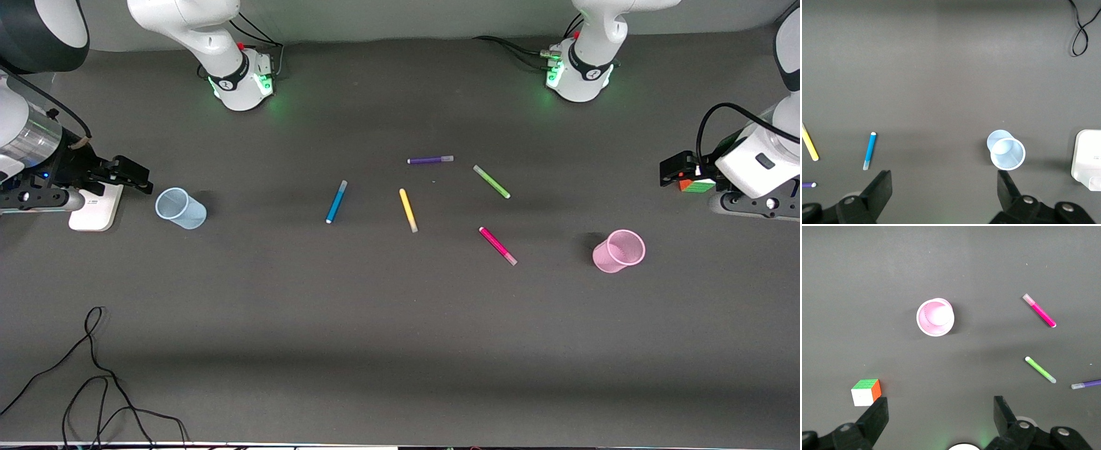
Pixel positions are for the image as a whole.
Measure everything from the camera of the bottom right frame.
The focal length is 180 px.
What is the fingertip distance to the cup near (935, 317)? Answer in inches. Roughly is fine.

15 inches.

